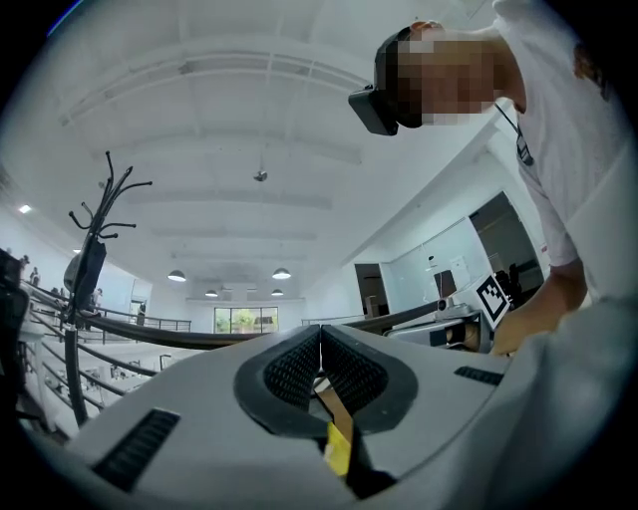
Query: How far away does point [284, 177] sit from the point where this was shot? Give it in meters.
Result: 3.45 m
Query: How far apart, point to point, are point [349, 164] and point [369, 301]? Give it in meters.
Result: 3.17 m
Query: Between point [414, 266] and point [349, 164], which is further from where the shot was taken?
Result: Point [414, 266]
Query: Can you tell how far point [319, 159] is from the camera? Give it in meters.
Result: 3.10 m
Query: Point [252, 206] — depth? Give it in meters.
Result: 4.11 m
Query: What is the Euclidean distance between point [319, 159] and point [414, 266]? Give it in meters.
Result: 4.20 m
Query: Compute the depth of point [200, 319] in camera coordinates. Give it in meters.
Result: 6.65 m
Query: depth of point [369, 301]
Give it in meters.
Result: 2.95 m
